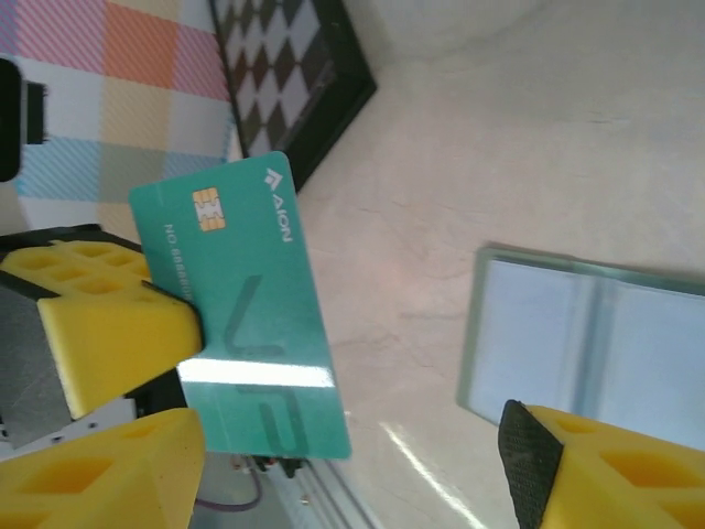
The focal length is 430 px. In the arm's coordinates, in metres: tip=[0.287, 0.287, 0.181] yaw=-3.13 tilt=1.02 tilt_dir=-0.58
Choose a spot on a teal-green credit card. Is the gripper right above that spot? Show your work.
Teal-green credit card: at (247, 320)
Where the gripper would land: (646, 351)
Offset right in the image ≈ -0.039 m
Offset up in the image ≈ 0.021 m
Image right, in the arm's axes = (cos(yaw), sin(yaw)) = (cos(-3.13), sin(-3.13)) = (-1.000, -0.012)
Image up, in the arm's axes = (-sin(yaw), cos(yaw)) = (0.012, -1.000)
Move = offset right × image right + offset up × image up = -0.039 × (-1.000, -0.012) + 0.021 × (0.012, -1.000) = (0.039, -0.021) m
Target = tip + move = (0.287, 0.287) + (0.039, -0.021) = (0.326, 0.266) m
Length of the move = √(0.039² + (-0.021)²) = 0.044 m
Lined up (within 0.02 m)? 0.044 ≥ 0.02, so no
